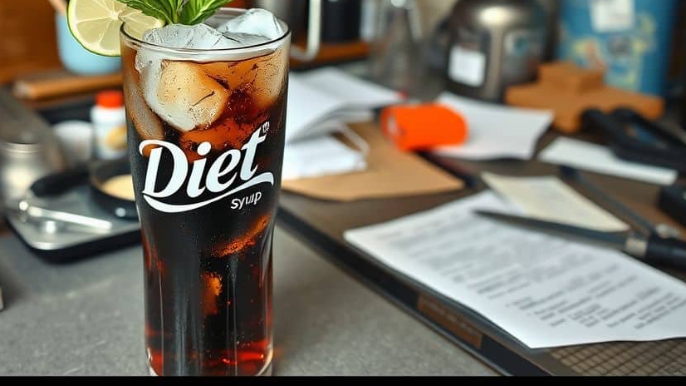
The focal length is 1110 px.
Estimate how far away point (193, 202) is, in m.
0.495
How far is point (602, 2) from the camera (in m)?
0.895
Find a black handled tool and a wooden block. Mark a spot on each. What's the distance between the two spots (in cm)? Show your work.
Black handled tool: pixel (655, 145), depth ≈ 75.4 cm
Wooden block: pixel (576, 95), depth ≈ 85.5 cm
Offset across the image ≈ 4.1 cm
Depth offset = 85.5 - 75.4 = 10.1 cm
Straight-line distance = sqrt(offset across the image^2 + depth offset^2) = sqrt(4.1^2 + 10.1^2) = 10.9 cm
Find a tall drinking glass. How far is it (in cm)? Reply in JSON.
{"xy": [207, 197], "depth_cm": 49.4}
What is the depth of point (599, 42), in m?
0.902
